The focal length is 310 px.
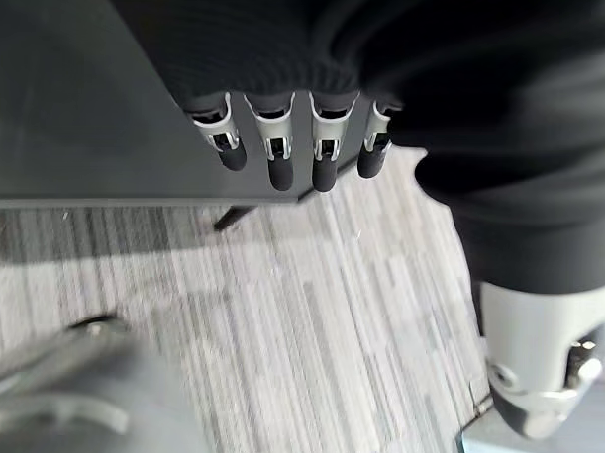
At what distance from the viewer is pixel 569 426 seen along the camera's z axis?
0.785m

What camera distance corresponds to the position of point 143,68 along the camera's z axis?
0.207m

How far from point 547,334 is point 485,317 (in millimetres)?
15

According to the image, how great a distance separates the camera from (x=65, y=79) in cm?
20.4

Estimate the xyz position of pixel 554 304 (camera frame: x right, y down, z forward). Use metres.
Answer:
(0.056, 0.017, 0.067)

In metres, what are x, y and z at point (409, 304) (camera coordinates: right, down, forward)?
(0.343, 0.249, 0.967)

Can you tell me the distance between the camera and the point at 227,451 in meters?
0.565

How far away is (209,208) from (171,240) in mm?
109

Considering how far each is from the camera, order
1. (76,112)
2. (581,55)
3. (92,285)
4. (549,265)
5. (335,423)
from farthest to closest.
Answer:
(335,423) → (92,285) → (76,112) → (549,265) → (581,55)

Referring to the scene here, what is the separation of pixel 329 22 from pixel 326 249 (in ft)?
2.602

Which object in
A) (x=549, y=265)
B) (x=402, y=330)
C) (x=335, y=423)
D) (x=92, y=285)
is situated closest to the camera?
(x=549, y=265)

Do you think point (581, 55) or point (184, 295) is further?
point (184, 295)

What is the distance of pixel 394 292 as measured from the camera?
943mm

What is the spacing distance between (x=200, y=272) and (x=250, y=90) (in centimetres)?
59.4

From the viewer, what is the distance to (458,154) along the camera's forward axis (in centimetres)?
5.9

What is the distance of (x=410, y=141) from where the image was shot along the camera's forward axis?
65 mm

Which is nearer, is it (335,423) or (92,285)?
(92,285)

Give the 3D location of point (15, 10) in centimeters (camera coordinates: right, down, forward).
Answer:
(-13.6, -10.2, 15.4)

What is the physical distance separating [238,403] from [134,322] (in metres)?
0.254

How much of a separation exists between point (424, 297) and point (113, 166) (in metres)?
0.957

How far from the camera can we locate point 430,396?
0.920 meters

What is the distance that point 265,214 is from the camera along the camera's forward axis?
760 millimetres

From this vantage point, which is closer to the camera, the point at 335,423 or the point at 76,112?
the point at 76,112
